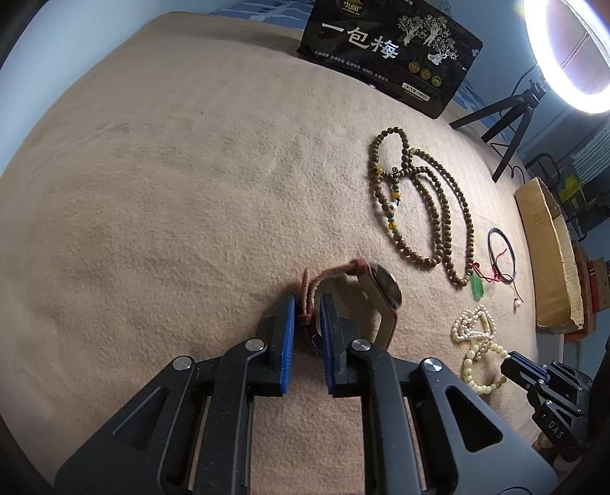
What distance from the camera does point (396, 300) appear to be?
126 mm

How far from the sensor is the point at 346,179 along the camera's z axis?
0.176 metres

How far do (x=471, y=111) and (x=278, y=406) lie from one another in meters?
0.730

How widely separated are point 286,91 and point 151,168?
15.2 centimetres

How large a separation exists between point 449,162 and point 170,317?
32.2 centimetres

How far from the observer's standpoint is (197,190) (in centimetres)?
13.7

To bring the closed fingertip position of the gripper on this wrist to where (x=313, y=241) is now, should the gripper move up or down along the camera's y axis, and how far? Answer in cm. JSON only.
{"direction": "up", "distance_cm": 3.4}

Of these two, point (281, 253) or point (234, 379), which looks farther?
point (281, 253)

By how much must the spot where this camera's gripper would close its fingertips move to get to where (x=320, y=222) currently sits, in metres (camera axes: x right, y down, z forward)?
(0.010, -0.046, 0.024)

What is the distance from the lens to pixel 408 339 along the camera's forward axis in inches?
5.44

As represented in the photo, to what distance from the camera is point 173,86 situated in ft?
0.550

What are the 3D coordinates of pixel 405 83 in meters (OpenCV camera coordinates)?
(0.142, -0.223, 0.258)

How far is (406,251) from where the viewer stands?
0.535 ft

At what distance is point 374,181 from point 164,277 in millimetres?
167

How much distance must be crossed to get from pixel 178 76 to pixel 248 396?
274 mm

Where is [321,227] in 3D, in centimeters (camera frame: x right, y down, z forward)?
(1.0, -0.9, 15.3)

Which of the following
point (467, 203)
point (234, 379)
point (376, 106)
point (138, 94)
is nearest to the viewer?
point (234, 379)

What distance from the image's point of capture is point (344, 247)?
0.152 m

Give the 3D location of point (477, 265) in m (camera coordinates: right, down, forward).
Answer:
(0.166, 0.024, 0.182)

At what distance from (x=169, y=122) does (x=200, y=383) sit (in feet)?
0.607

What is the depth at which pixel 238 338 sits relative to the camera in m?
0.113

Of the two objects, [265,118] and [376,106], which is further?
[376,106]

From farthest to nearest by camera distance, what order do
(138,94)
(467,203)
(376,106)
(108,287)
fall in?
(376,106) > (467,203) > (138,94) > (108,287)

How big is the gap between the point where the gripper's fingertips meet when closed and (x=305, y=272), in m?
0.017

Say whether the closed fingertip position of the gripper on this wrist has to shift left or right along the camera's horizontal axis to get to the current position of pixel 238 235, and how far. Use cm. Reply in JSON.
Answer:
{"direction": "left", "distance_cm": 3.9}

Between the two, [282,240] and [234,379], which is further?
[282,240]

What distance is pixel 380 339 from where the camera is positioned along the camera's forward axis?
0.410 ft
